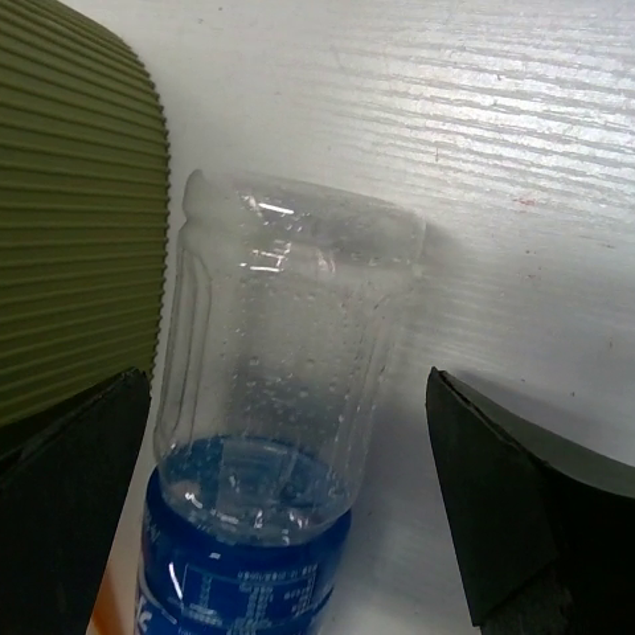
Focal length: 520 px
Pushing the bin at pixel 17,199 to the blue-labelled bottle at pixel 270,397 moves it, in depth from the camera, farther
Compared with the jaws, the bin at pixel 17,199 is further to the left in the image.
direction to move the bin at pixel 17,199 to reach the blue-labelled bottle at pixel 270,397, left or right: right
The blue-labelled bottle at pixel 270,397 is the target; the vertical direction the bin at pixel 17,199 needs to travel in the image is down.
